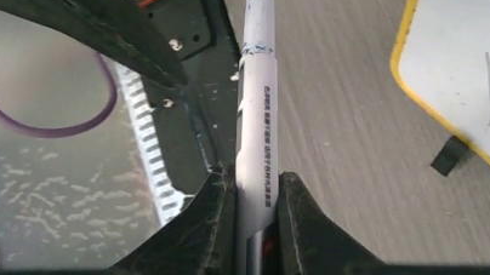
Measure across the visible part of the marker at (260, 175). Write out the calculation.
Real size ≈ 1.0 cm
Opposite edges: (235, 175), (278, 175)
Size in the image = 278 - 235 = 43 px
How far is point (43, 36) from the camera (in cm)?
55.8
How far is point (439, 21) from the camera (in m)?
0.275
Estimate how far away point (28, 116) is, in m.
0.572
